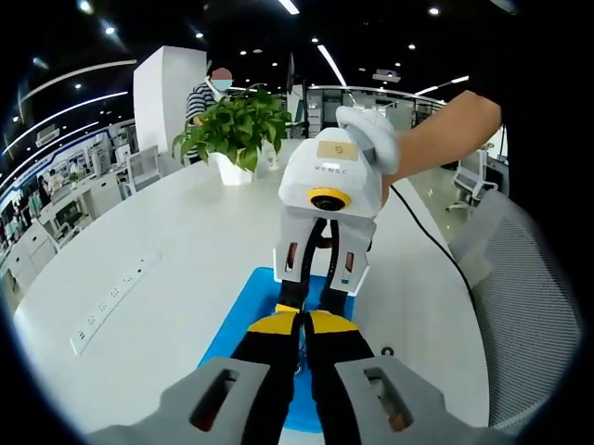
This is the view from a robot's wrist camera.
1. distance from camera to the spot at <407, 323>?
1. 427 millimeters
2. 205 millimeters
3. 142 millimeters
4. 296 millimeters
2. 205 millimeters
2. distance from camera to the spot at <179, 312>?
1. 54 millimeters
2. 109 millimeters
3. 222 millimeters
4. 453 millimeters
3. 222 millimeters
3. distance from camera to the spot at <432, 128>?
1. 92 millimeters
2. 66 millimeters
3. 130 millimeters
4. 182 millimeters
4. 182 millimeters
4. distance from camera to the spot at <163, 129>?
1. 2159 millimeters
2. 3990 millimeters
1. 2159 millimeters
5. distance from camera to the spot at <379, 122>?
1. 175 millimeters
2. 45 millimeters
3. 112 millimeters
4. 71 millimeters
3. 112 millimeters
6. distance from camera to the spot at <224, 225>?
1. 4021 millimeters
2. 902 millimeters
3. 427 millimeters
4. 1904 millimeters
3. 427 millimeters
